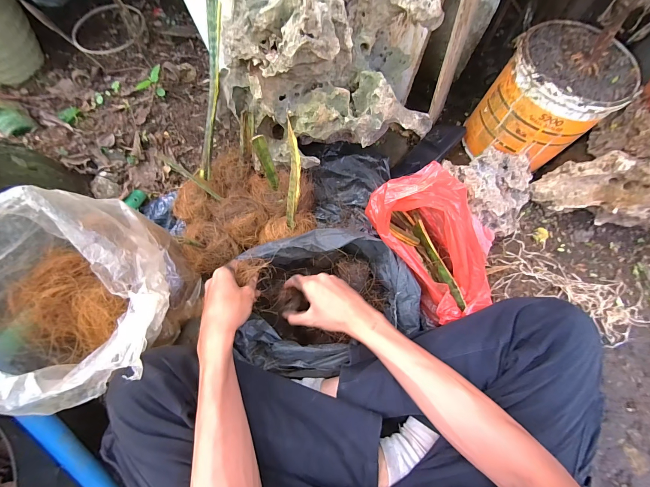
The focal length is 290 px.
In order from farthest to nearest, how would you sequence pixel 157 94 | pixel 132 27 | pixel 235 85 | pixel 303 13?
1. pixel 157 94
2. pixel 132 27
3. pixel 235 85
4. pixel 303 13

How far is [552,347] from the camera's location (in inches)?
13.76

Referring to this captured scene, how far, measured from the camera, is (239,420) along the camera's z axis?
343 mm

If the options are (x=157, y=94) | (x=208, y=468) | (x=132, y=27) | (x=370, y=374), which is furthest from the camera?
(x=157, y=94)

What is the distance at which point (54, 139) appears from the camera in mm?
608

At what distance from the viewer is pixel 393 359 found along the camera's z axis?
383 mm

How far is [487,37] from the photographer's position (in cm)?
74.1

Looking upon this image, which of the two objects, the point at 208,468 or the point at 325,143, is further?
the point at 325,143

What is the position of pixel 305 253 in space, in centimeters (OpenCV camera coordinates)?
(-3.4, 1.8, 51.3)

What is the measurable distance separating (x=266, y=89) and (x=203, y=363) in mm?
413

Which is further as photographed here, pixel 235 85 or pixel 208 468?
pixel 235 85

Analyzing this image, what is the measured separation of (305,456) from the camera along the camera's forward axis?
0.384m

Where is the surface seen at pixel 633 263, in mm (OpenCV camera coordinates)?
(624, 41, 588)

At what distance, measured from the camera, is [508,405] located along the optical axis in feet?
1.208

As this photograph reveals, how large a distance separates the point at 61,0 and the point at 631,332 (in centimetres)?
116.7

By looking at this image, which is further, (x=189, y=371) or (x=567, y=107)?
(x=567, y=107)

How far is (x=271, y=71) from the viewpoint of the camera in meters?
0.420

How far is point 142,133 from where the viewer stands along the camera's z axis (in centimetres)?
65.7

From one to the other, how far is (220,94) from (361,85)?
0.253 meters

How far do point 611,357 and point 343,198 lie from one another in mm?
572

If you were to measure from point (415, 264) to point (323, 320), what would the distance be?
0.176m

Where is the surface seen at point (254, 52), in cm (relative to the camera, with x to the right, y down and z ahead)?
(-10.0, -26.9, 41.0)

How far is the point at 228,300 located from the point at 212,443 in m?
0.159
